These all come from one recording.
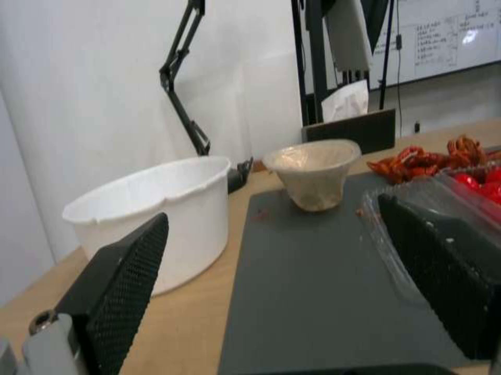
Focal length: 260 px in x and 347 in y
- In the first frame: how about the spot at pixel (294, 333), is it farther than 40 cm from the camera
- no
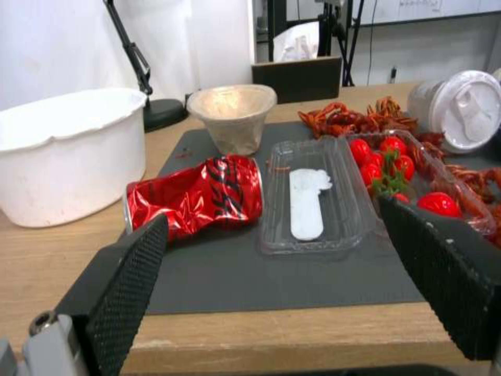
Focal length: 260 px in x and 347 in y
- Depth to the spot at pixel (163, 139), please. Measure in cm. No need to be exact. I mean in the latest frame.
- 54 cm
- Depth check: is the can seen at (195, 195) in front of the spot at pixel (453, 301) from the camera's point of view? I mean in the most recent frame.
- no
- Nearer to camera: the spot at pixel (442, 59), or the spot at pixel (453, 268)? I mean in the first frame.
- the spot at pixel (453, 268)
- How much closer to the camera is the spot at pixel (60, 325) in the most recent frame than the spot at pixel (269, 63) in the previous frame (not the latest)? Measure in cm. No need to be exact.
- 63 cm
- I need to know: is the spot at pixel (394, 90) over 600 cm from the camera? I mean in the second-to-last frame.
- no
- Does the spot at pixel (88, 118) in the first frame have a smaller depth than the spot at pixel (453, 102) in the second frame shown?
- no
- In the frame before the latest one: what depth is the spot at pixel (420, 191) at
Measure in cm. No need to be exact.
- 36 cm
